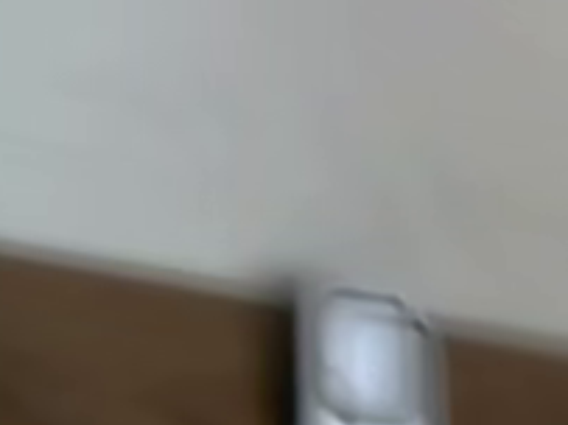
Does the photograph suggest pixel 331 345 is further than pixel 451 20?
Yes

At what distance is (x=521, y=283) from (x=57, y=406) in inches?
14.42

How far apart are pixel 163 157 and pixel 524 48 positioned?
22.1cm

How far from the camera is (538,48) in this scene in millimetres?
522

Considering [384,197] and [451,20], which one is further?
[384,197]

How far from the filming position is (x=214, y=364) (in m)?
0.608

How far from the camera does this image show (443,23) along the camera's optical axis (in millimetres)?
499

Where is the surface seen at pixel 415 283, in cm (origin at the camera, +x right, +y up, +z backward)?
(10.1, -5.5, -68.6)

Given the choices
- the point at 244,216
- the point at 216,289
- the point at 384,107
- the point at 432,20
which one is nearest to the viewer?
the point at 432,20

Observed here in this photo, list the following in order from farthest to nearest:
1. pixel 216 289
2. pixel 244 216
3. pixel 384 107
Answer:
pixel 216 289, pixel 244 216, pixel 384 107

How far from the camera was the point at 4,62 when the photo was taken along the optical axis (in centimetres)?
48.1

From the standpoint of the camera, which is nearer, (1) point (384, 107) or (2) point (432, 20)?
(2) point (432, 20)

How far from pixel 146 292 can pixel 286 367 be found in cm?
10.9

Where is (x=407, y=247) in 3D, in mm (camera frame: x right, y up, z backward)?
(90, -25, -650)

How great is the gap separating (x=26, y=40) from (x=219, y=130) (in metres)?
0.119

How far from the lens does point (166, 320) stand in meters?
0.614

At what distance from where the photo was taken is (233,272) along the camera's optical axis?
64.4 centimetres

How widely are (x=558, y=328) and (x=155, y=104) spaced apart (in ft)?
1.419

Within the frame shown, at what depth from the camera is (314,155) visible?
1.853ft

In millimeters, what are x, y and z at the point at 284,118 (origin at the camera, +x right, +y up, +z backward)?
(1, 54, -536)

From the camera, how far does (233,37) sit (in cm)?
48.7

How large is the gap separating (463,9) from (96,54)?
0.645 feet

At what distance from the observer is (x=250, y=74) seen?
20.02 inches
